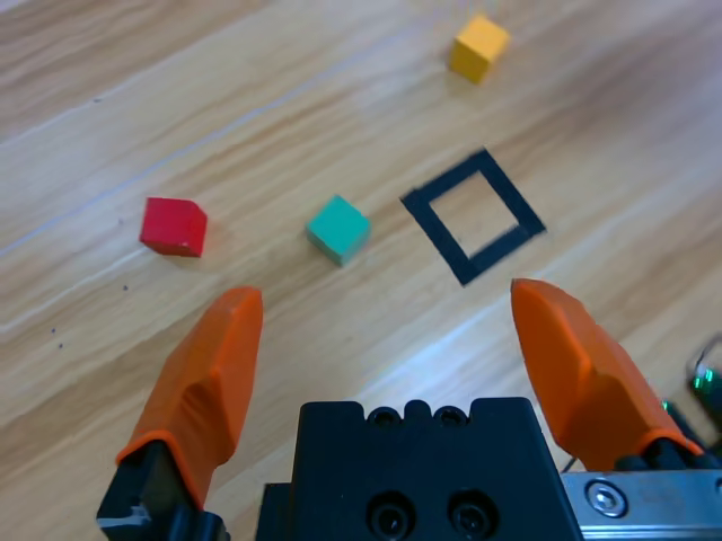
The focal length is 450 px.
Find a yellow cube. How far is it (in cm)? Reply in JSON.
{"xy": [478, 47], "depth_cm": 42.1}
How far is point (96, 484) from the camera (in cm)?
35.7
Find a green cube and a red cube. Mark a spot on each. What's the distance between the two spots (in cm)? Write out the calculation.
Green cube: at (337, 230), depth ~ 37.2 cm
Red cube: at (174, 224), depth ~ 36.8 cm
Gap across the image ~ 13.6 cm
Depth gap = 37.2 - 36.8 = 0.4 cm
Distance = sqrt(gap across the image**2 + depth gap**2) = sqrt(13.6**2 + 0.4**2) = 13.6 cm
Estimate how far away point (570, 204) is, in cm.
42.8
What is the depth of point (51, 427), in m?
0.366
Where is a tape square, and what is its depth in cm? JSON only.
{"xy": [474, 215], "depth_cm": 42.2}
